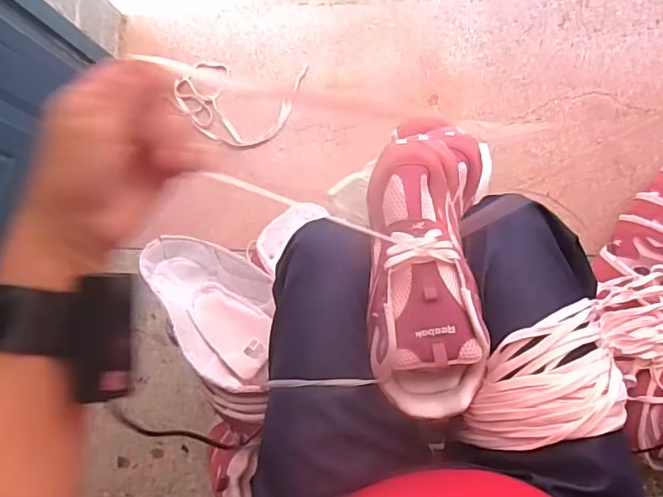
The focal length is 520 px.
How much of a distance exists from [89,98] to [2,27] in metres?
0.623

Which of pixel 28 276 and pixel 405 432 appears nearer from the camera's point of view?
pixel 28 276

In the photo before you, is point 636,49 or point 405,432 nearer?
point 405,432

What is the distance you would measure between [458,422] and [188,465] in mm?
654

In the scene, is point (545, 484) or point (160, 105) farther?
point (545, 484)

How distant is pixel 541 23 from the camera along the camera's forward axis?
0.998 metres

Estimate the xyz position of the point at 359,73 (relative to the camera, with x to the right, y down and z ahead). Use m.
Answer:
(0.058, -0.346, 1.040)

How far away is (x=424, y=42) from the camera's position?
103.6cm

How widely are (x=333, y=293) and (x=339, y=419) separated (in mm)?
113

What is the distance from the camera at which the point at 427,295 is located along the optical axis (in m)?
0.447

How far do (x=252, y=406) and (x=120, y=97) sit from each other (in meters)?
0.411

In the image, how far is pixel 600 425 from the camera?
419 mm

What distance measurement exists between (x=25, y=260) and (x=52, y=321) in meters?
0.038

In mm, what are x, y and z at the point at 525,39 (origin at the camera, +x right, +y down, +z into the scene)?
(380, -407, 997)

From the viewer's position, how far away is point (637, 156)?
908mm

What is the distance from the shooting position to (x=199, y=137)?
1081 millimetres

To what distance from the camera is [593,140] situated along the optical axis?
92.9 cm

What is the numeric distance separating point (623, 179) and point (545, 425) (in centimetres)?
64.9

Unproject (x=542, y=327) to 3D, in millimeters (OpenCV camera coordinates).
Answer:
(188, 70, 449)

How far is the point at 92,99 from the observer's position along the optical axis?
0.315 m

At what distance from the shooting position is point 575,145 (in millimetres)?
932

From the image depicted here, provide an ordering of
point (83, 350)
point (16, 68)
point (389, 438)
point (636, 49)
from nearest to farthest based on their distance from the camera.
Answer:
point (83, 350) → point (389, 438) → point (16, 68) → point (636, 49)

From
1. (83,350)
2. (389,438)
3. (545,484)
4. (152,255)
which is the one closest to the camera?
(83,350)
